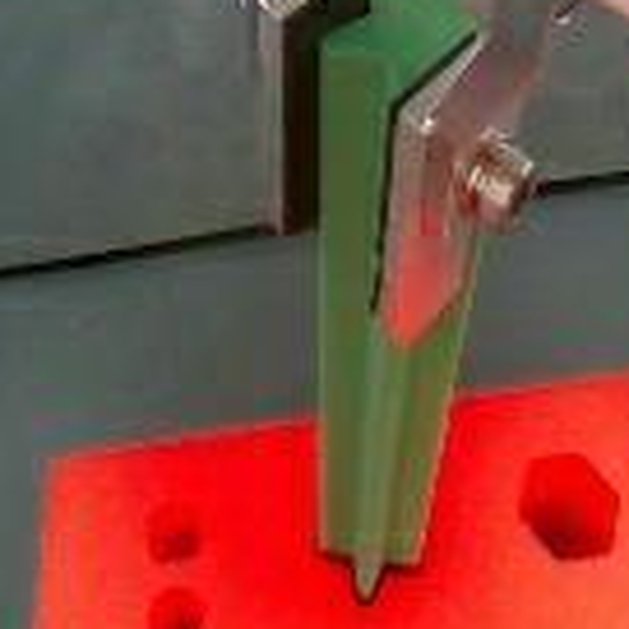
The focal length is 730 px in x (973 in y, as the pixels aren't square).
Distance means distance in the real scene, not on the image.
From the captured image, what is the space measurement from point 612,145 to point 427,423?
0.29 m

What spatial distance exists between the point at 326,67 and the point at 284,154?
0.55 inches

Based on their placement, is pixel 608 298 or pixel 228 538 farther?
pixel 608 298

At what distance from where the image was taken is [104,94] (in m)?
0.38

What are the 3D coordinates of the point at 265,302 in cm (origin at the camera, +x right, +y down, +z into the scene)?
(-2.5, -0.4, 37.5)

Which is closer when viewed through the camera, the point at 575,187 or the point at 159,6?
the point at 159,6

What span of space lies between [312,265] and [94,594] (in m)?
0.19

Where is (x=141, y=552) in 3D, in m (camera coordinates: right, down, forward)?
(-0.060, 0.062, 0.248)

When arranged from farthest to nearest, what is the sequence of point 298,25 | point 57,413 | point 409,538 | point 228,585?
1. point 57,413
2. point 228,585
3. point 409,538
4. point 298,25

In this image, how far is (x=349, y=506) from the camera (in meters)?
0.20

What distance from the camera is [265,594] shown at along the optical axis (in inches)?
9.38

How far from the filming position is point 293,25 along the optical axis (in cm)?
12.3

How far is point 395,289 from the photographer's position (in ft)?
0.42

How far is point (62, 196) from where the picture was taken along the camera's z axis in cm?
38.7

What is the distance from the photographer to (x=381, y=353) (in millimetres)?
157

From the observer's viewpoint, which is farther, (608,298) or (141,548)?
(608,298)

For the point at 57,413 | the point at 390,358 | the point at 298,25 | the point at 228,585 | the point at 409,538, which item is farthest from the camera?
the point at 57,413

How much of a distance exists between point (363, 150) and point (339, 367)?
1.81 inches

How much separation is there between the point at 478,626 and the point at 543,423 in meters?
0.07

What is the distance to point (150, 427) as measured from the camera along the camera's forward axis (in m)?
0.34

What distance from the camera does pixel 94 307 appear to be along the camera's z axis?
37.9 centimetres

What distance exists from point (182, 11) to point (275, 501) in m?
0.22

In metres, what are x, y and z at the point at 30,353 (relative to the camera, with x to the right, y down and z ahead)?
(-0.143, 0.015, 0.363)
